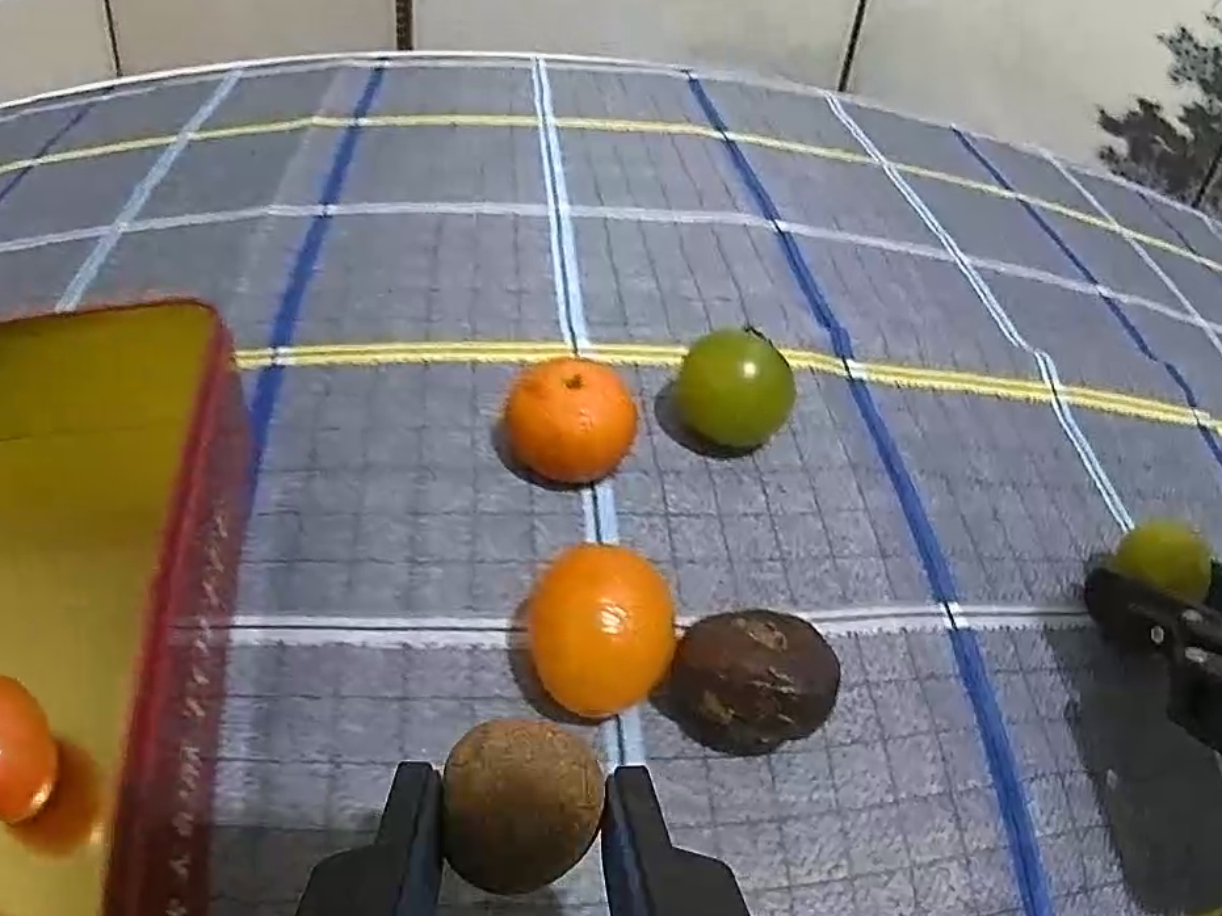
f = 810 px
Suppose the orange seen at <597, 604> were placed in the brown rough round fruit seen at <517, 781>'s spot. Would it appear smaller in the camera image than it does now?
No.
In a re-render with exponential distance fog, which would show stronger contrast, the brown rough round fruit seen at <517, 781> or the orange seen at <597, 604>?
The brown rough round fruit.
